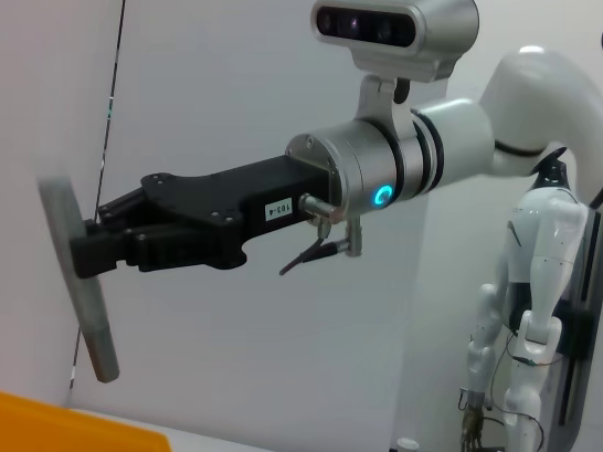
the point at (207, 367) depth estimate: 822 millimetres
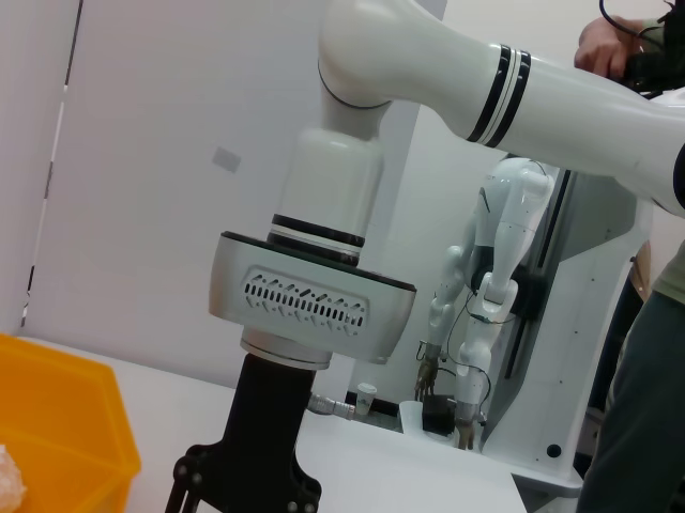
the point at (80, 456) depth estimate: 433 millimetres
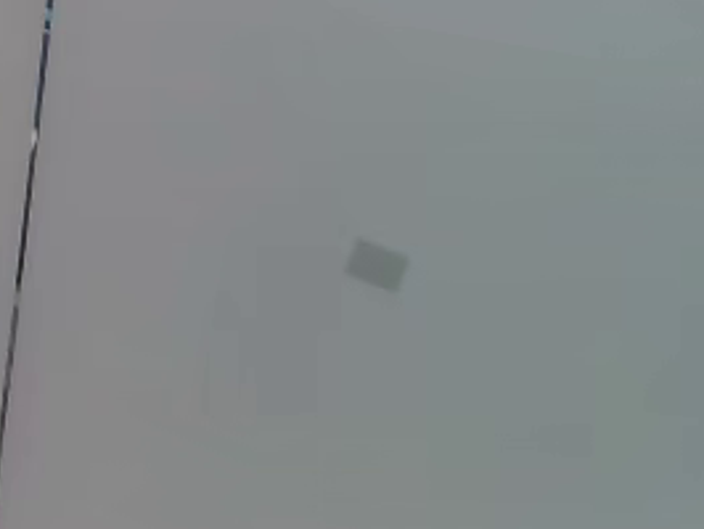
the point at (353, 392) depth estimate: 859 millimetres
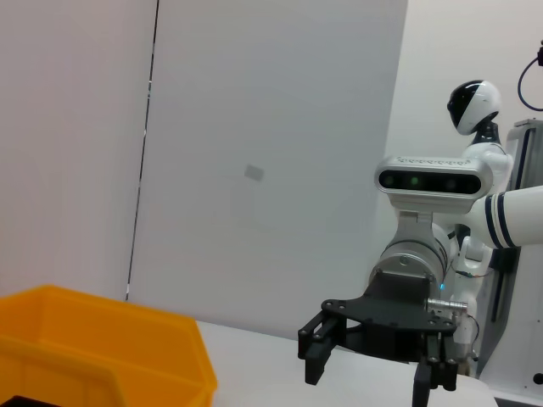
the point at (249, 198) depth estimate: 861 millimetres
